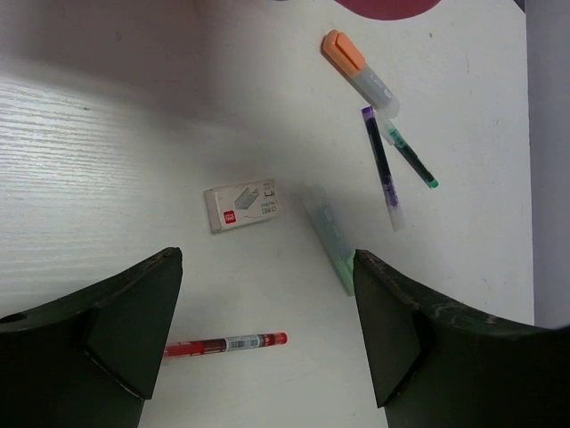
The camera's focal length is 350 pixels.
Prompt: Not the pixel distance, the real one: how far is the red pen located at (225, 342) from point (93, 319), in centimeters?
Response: 18.6cm

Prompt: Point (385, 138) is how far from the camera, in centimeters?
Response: 39.2cm

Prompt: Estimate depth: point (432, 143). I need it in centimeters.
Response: 45.6cm

